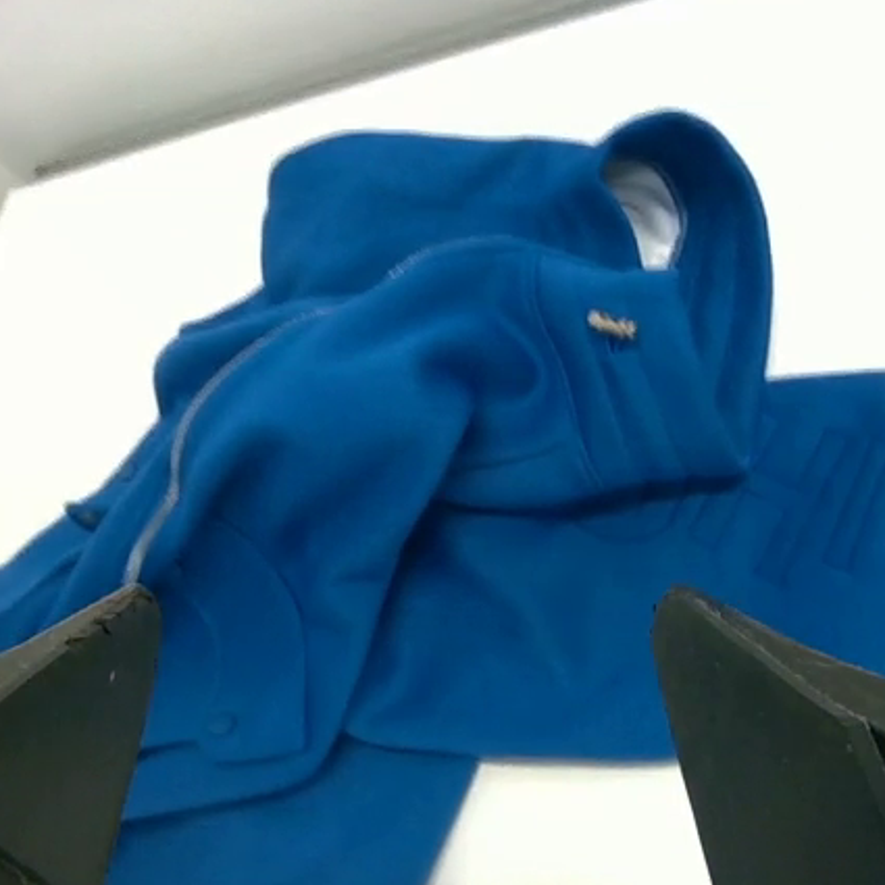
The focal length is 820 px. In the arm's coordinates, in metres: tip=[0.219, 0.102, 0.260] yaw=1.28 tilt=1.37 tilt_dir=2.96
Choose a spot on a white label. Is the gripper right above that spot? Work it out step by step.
White label: at (644, 200)
Spot straight below the gripper: (685, 788)
Error right in the image: about 0.034 m (measured parallel to the ground, though from here the point appears left of the landing spot)
Error up in the image: about 0.323 m
Image right, in the arm's axes = (cos(yaw), sin(yaw)) = (cos(1.28), sin(1.28)) = (0.287, 0.958)
Image up, in the arm's axes = (-sin(yaw), cos(yaw)) = (-0.958, 0.287)
Move = error right * image right + error up * image up = 0.034 * (0.287, 0.958) + 0.323 * (-0.958, 0.287) = (-0.300, 0.125) m
Goal = tip + move = (0.219, 0.102) + (-0.300, 0.125) = (-0.081, 0.227) m
Distance to move = sqrt((-0.300)^2 + 0.125^2) = 0.325 m
Lined up (within 0.02 m)? 0.325 >= 0.02, so no
